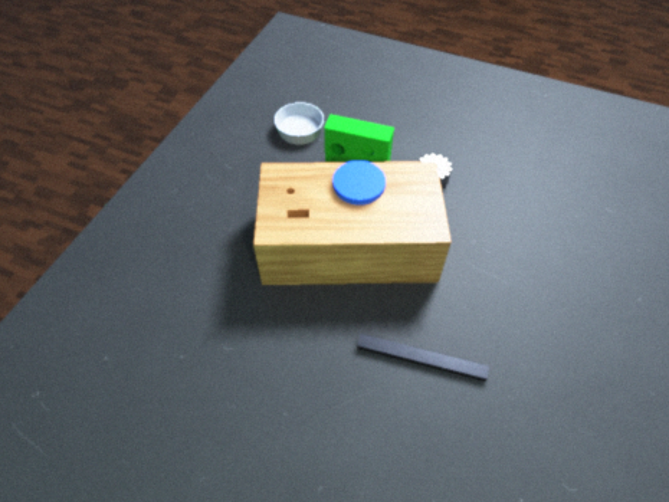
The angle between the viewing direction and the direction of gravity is 35°.
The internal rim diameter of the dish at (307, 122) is 0.051 meters.
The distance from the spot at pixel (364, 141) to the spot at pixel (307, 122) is 0.110 meters.
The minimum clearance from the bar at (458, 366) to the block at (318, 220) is 0.052 meters.
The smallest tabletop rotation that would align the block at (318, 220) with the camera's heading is 89°.
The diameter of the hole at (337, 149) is 0.015 meters.
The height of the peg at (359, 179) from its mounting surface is 0.007 meters.
